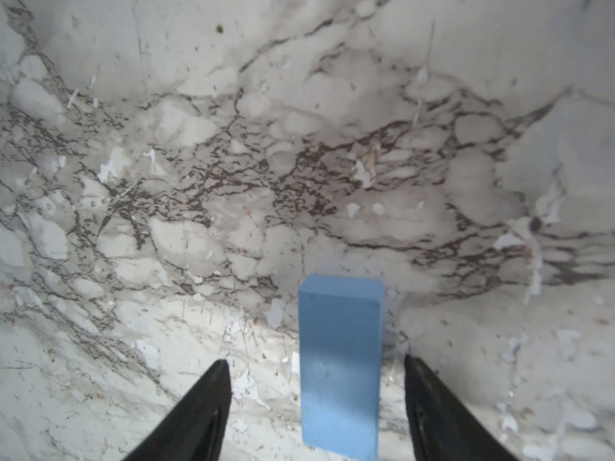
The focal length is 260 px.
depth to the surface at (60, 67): 11.9 cm.
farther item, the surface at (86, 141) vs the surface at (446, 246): The surface at (86, 141).
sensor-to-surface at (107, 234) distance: 13.1 cm.
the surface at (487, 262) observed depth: 8.2 cm.
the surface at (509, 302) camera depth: 8.2 cm.
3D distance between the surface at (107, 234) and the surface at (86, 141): 4.2 cm.
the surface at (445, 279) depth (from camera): 8.7 cm.
